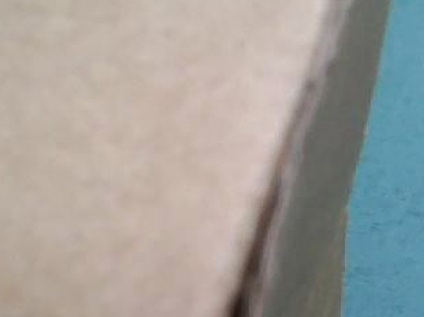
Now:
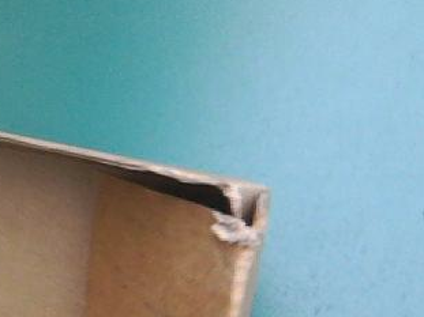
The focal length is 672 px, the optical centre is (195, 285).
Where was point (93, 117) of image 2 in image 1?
out of view
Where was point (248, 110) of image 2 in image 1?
out of view
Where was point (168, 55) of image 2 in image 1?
out of view
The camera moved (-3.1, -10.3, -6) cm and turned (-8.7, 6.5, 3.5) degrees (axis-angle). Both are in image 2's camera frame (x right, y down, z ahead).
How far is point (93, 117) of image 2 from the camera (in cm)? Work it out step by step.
Match in image 1: out of view, so can't triangulate
Depth: about 34.1 cm
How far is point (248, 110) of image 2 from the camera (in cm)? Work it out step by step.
Match in image 1: out of view, so can't triangulate
Depth: about 34.0 cm
